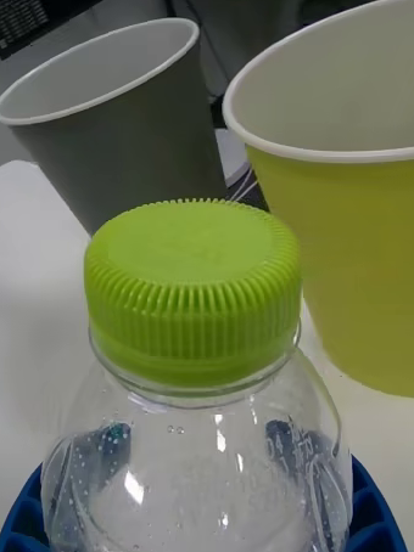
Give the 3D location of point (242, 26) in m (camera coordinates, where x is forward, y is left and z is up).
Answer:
(2.803, -0.210, 1.463)

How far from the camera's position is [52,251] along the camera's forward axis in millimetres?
688

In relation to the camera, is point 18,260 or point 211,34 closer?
point 18,260

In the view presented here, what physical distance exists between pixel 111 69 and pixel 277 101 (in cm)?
28.4

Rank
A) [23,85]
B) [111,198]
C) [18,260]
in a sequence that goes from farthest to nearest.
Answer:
1. [18,260]
2. [23,85]
3. [111,198]

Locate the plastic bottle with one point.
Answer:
[201, 474]

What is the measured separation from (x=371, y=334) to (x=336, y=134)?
6.50 inches

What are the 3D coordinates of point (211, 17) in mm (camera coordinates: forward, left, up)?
(2588, -23, 1398)

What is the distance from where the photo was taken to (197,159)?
469mm

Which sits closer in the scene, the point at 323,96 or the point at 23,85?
the point at 323,96

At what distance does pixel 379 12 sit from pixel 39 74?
35.5 cm

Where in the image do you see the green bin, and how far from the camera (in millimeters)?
(402, 254), 255 millimeters

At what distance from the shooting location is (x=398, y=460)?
1.103 ft

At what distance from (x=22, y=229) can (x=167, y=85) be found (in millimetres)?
455

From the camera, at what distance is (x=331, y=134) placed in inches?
15.11

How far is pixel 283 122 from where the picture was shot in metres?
0.351

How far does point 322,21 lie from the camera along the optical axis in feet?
1.147

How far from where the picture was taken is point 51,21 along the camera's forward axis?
1.643 meters

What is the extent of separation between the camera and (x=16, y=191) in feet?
2.883
